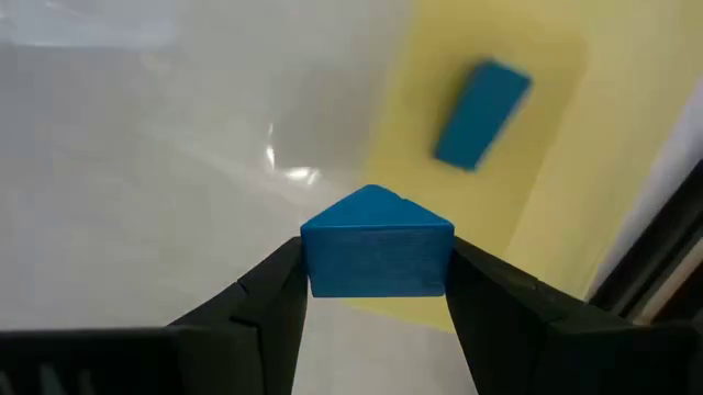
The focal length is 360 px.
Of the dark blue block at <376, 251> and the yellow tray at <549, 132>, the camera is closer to the dark blue block.
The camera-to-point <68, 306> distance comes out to 25.4 centimeters.
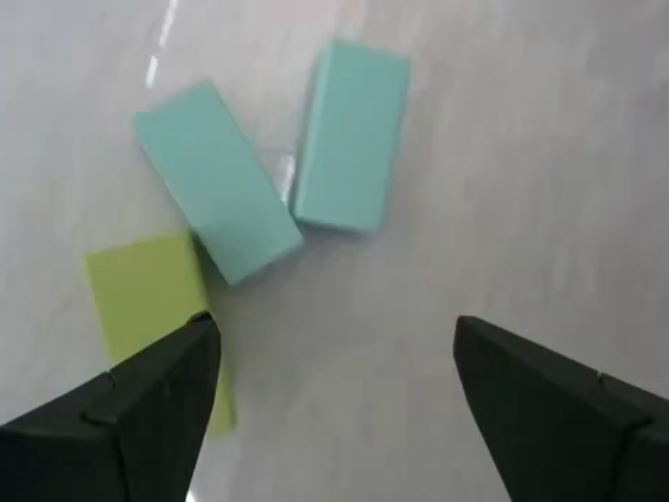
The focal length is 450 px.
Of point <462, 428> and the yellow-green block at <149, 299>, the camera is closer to the yellow-green block at <149, 299>.
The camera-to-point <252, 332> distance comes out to 16.0 centimeters.
